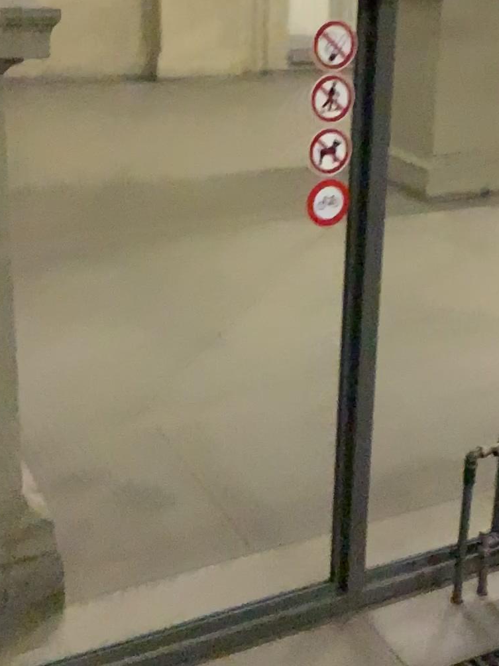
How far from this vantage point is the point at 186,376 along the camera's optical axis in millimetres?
3614

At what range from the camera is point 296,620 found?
7.86 feet

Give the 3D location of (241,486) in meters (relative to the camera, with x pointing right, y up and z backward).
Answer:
(-0.02, -0.42, -2.98)

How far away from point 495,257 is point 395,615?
2733 millimetres

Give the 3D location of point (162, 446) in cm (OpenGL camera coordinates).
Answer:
(-26, -33, -318)

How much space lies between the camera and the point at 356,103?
2.03 meters

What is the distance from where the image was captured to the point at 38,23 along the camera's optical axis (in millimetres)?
2000

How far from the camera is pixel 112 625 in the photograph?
7.82 ft

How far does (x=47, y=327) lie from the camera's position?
3.97 metres

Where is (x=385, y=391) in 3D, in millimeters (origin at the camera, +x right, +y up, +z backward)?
(445, -190, -3455)

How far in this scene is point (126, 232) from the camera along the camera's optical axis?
501 cm

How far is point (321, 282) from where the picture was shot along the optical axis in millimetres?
4468

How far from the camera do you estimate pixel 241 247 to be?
487cm
